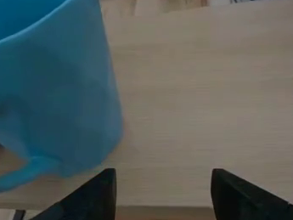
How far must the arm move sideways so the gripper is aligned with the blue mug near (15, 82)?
58mm to the left.
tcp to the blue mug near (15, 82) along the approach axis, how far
Approximately 7mm.
